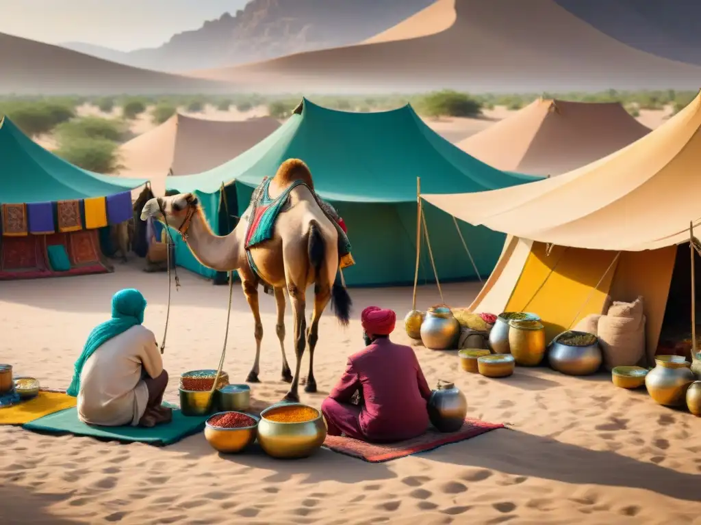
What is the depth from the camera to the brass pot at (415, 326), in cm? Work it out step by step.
Edge pixels: (416, 309), (411, 338)
Physical span across the line of sight ≈ 29.9 cm
Apparent span = √((416 - 411)² + (338 - 309)²) = 29 px
Focal length ≈ 850 px
Distance = focal length · physical span / apparent span = 850 · 29.9 / 29 = 876.4 cm
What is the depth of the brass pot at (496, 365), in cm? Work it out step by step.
Edge pixels: (477, 365), (515, 365)
Physical span across the line of sight ≈ 32.3 cm
Apparent span = 515 - 477 = 38 px
Distance = focal length · physical span / apparent span = 850 · 32.3 / 38 = 722.5 cm
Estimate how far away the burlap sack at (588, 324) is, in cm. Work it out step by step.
Edge pixels: (571, 329), (596, 334)
Physical span across the line of sight ≈ 23.6 cm
Apparent span = √((596 - 571)² + (334 - 329)²) = 25 px
Distance = focal length · physical span / apparent span = 850 · 23.6 / 25 = 802.4 cm
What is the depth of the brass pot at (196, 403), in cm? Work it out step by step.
Edge pixels: (178, 392), (217, 392)
Physical span across the line of sight ≈ 27.6 cm
Apparent span = 217 - 178 = 39 px
Distance = focal length · physical span / apparent span = 850 · 27.6 / 39 = 601.5 cm
